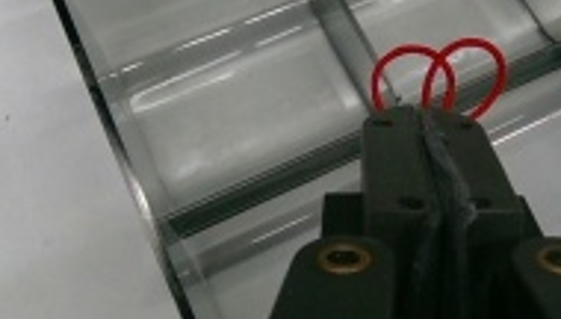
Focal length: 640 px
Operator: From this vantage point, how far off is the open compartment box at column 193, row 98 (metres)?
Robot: 0.182 metres
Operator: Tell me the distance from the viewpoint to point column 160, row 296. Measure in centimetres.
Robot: 16.5 centimetres
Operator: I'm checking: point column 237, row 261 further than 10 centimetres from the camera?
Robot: yep
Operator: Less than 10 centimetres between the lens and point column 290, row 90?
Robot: nope
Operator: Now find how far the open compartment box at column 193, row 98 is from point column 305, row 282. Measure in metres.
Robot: 0.117 metres
